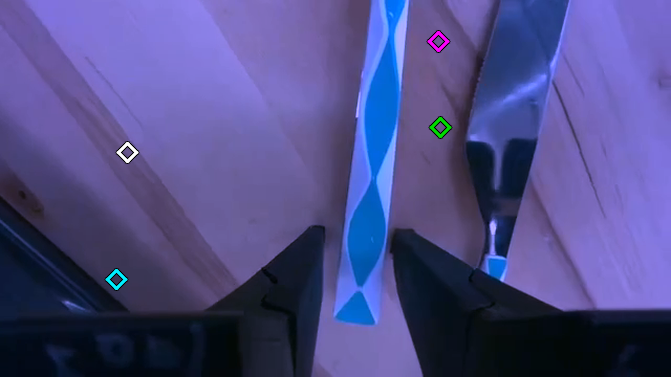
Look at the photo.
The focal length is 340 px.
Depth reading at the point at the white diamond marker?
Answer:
approx. 0.092 metres
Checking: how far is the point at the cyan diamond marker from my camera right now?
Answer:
approx. 0.106 metres
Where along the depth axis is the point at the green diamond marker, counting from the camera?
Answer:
approx. 0.086 metres
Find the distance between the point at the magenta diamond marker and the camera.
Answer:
approx. 0.080 metres
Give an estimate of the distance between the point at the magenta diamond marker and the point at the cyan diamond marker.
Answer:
approx. 0.115 metres
